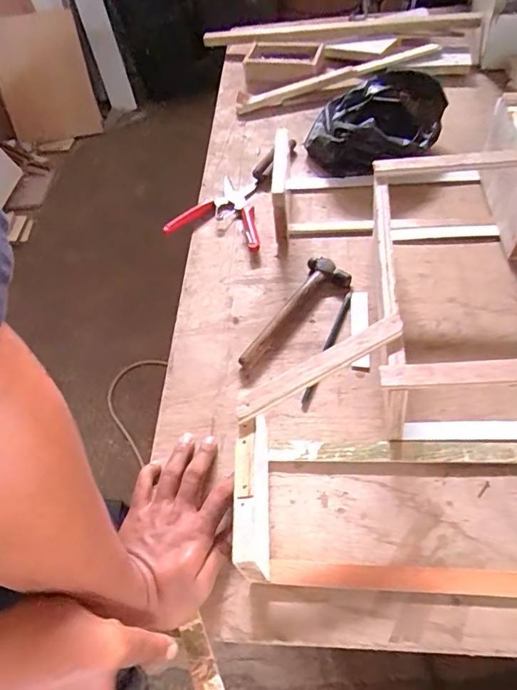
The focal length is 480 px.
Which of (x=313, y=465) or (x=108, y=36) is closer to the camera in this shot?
(x=313, y=465)

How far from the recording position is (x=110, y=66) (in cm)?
191.0

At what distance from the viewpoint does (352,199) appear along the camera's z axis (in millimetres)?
693

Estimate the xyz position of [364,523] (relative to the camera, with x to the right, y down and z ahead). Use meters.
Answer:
(0.100, 0.168, 0.448)

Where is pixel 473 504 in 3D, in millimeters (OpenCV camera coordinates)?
(202, 149, 447)

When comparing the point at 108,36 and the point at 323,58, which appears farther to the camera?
the point at 108,36

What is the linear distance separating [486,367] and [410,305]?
195 millimetres

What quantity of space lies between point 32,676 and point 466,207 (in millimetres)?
679

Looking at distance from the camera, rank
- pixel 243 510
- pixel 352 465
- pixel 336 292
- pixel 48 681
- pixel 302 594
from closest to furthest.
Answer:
pixel 48 681 → pixel 243 510 → pixel 302 594 → pixel 352 465 → pixel 336 292

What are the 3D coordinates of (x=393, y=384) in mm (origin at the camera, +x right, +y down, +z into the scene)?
(116, 34, 409)

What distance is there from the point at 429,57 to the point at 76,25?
64.49 inches

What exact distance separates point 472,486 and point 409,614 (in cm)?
13.1

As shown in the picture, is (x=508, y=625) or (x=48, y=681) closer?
(x=48, y=681)

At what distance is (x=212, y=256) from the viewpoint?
66.5 cm

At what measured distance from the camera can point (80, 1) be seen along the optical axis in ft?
5.946

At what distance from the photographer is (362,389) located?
0.525m

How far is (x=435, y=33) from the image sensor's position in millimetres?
879

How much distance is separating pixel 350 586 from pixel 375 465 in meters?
0.115

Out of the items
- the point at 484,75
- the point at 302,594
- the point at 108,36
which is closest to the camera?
the point at 302,594

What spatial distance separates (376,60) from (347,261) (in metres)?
0.440

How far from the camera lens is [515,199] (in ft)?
1.852

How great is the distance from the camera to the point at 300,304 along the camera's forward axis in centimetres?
59.4

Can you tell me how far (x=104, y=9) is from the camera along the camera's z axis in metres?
1.806
